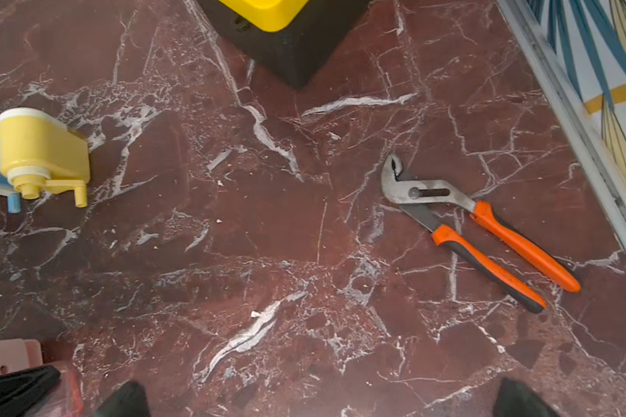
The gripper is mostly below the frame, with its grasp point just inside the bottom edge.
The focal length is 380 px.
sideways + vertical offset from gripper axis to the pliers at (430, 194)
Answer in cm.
10.9 cm to the right, then 9.1 cm down
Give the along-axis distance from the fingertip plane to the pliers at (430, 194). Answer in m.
0.275 m
